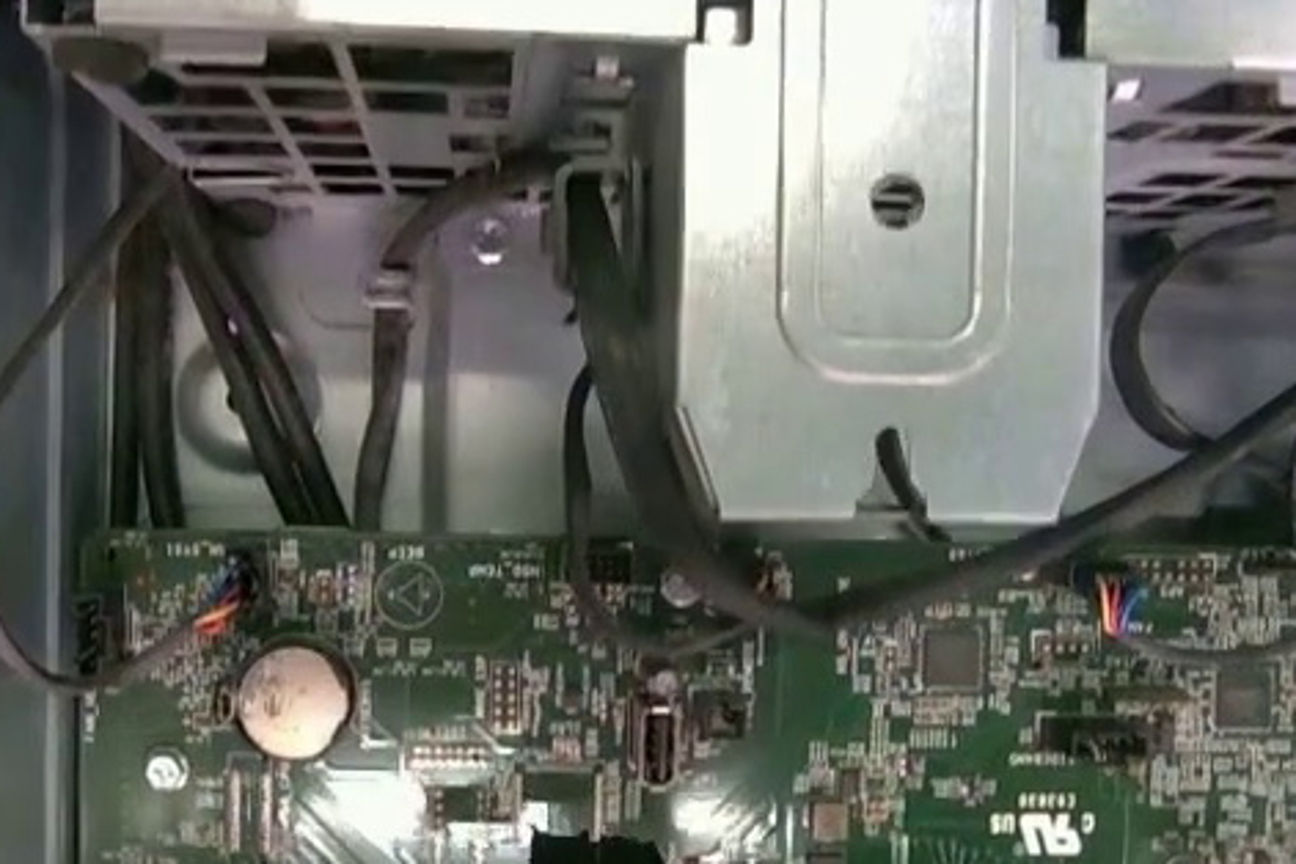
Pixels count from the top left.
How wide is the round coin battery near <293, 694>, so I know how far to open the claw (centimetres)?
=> 2.3 centimeters
